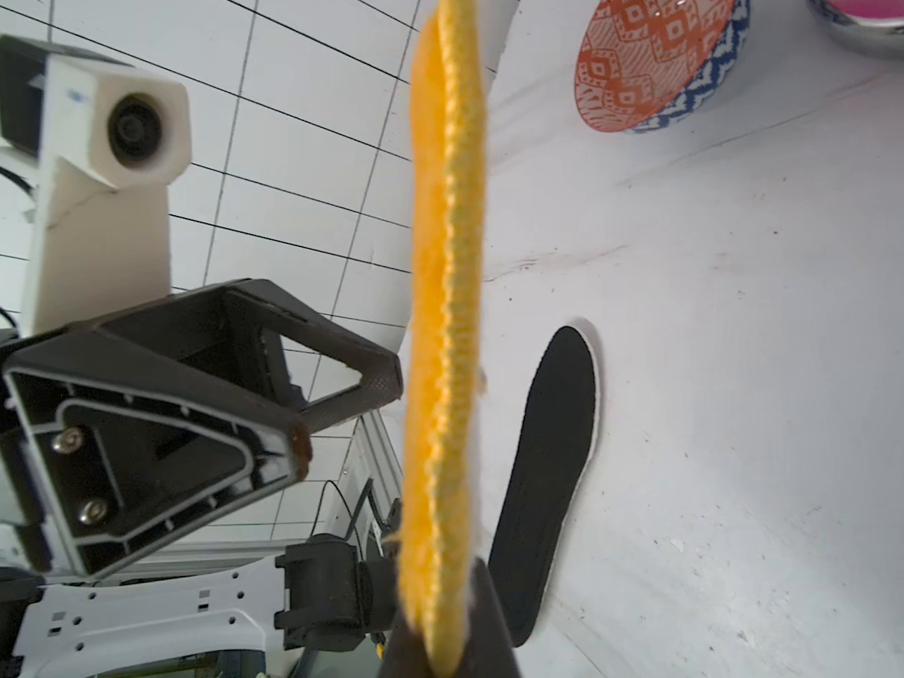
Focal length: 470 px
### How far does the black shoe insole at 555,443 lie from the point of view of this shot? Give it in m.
0.372

